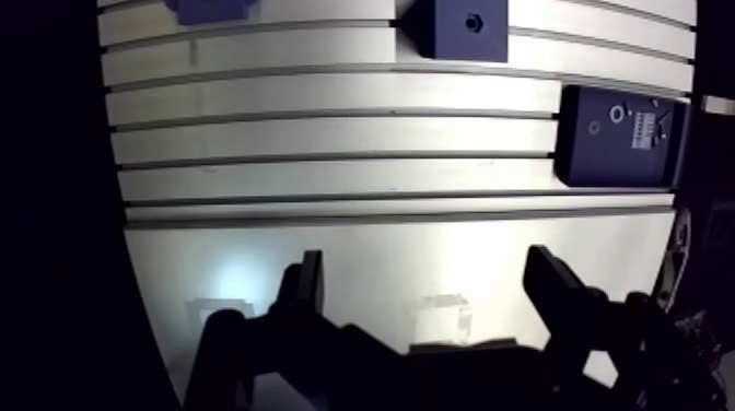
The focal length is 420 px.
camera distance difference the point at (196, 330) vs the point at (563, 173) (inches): 3
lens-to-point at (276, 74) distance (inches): 17
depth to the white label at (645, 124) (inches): 18
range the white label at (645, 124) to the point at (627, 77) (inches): 3
